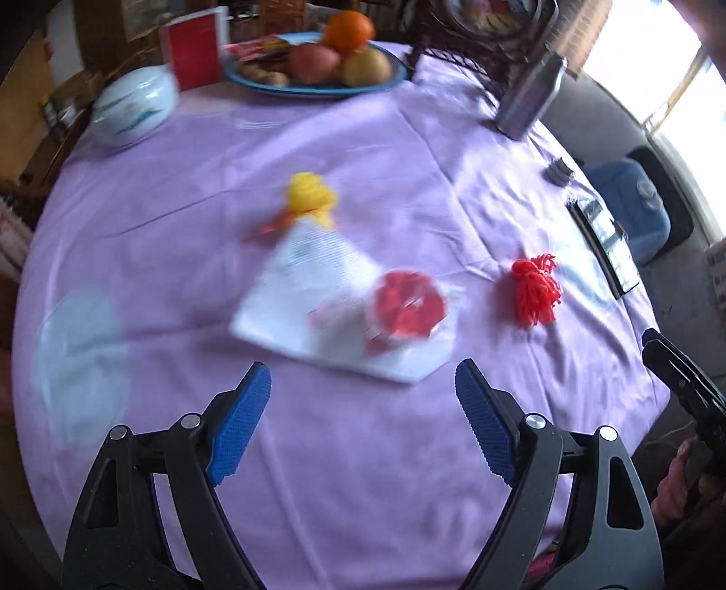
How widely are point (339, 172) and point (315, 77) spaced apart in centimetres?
20.2

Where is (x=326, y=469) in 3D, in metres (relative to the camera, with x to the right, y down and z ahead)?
(-0.025, 0.122, 0.162)

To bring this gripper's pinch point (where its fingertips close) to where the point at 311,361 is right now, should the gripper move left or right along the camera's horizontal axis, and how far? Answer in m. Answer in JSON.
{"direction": "left", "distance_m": 0.036}

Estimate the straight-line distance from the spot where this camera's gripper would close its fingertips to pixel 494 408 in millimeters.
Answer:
68

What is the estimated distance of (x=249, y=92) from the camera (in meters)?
0.314

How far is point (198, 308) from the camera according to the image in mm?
188

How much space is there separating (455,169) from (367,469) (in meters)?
0.322

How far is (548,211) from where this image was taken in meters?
0.316

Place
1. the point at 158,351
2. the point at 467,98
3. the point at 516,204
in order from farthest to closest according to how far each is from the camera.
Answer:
the point at 467,98
the point at 516,204
the point at 158,351

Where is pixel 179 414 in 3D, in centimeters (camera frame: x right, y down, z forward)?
(-13.3, 8.9, 15.6)

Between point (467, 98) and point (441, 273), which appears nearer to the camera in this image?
point (441, 273)

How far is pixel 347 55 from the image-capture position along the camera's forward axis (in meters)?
0.304

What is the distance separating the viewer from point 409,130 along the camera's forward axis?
1.052ft

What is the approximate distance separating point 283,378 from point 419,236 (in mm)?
168

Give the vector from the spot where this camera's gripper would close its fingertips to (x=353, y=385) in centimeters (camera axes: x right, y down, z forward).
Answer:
(-0.6, 3.2, 5.9)

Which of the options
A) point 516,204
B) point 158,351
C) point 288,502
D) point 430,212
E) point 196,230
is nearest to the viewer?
point 288,502

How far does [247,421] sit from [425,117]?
1.371ft

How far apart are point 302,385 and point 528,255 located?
0.860 ft

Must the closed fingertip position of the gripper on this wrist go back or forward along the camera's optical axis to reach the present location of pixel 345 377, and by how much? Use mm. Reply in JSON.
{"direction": "forward", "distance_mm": 60}

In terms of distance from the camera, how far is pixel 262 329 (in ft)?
0.560

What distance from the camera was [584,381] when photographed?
220 mm

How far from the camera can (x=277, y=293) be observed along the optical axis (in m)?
0.172

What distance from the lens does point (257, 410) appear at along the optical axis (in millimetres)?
96

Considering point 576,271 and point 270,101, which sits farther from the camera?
point 270,101

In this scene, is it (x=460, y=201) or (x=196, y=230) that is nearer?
(x=196, y=230)

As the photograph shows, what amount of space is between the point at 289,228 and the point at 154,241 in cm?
13.3

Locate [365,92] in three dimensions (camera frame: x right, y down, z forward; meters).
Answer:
(0.004, -0.280, 0.323)
